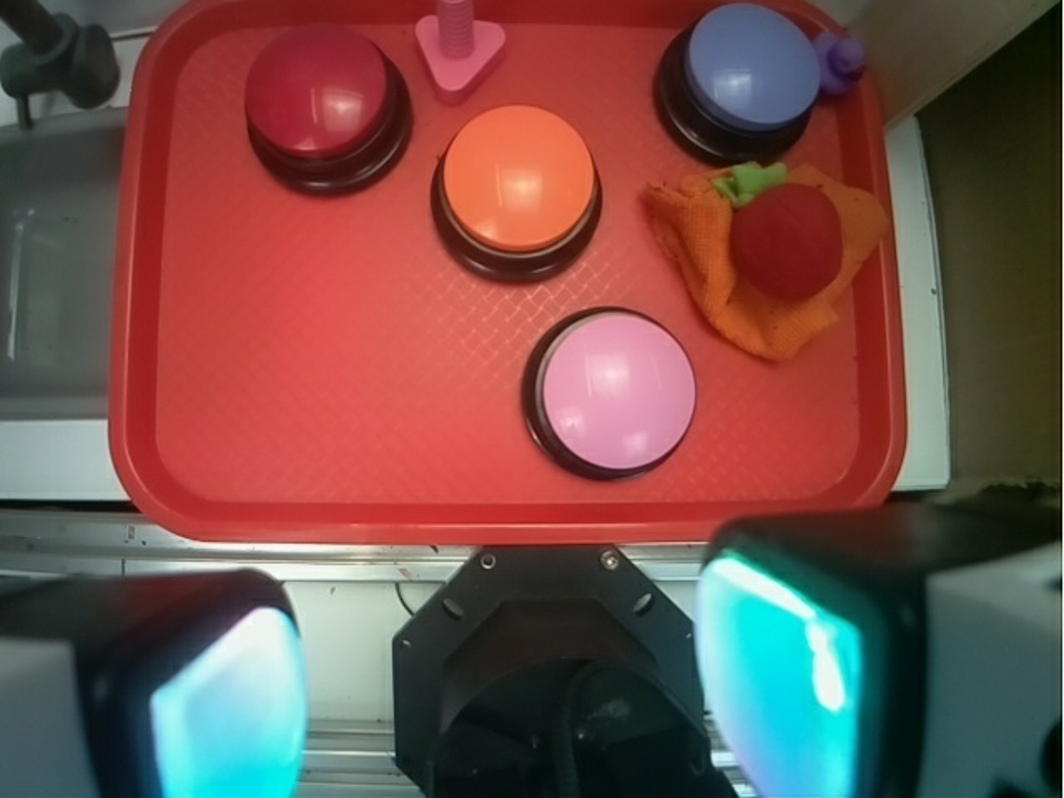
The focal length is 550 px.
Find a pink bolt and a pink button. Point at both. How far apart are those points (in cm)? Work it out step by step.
Pink bolt: pixel (461, 40), depth ≈ 27.7 cm
Pink button: pixel (615, 391), depth ≈ 25.7 cm
Gap in the image plane ≈ 19.8 cm
Depth gap = 27.7 - 25.7 = 2.0 cm
Straight-line distance = √(gap in the image plane² + depth gap²) = √(19.8² + 2.0²) = 19.9 cm
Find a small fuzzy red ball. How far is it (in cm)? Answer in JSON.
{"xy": [785, 241], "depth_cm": 23.3}
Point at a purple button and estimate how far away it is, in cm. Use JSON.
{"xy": [748, 75], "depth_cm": 26.6}
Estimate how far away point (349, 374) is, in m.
0.288
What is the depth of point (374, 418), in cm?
28.7
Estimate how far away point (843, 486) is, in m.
0.288
